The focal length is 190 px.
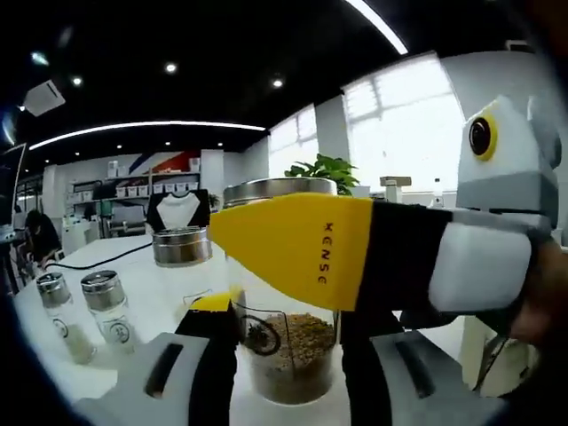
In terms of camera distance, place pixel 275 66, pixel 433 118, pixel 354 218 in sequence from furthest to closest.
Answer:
pixel 275 66 > pixel 433 118 > pixel 354 218

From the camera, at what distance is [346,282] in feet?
0.13

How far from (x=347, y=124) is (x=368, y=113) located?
390 millimetres

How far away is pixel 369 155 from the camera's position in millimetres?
2323

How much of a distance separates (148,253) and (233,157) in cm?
525.2

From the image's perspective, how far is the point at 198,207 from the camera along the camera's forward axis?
1098mm

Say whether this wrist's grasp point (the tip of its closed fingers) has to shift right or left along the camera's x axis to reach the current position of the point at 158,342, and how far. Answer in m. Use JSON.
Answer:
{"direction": "left", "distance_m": 0.052}

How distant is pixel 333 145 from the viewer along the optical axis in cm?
276.7

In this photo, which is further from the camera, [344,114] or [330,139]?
[330,139]

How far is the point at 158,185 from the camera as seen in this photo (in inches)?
156.44

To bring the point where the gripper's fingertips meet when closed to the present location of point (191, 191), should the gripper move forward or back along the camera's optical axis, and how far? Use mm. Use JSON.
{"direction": "forward", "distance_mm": 1013}

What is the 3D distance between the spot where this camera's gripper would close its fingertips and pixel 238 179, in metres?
5.49

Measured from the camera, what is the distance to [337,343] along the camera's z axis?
8.0 centimetres

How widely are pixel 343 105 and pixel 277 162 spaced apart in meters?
2.10

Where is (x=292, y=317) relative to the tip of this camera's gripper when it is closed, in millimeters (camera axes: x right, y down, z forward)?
(4, -4, -52)

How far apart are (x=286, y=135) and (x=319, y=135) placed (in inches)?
42.35

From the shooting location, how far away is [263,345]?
7.4 centimetres

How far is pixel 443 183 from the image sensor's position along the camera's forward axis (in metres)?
1.55

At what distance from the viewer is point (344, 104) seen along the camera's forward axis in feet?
8.10

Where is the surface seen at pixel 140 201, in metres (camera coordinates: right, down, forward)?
(-3.815, -0.231, 3.649)

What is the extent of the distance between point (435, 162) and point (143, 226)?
5370 millimetres

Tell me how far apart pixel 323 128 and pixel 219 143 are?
11.088 feet

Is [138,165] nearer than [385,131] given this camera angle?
No

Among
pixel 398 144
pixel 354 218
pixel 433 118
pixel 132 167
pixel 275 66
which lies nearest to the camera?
pixel 354 218

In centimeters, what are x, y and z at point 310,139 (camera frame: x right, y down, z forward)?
(37.0, -130.3, 323.9)

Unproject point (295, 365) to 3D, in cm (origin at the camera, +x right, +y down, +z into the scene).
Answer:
(0.3, 7.8, 7.1)

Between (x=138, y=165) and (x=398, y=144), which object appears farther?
(x=138, y=165)
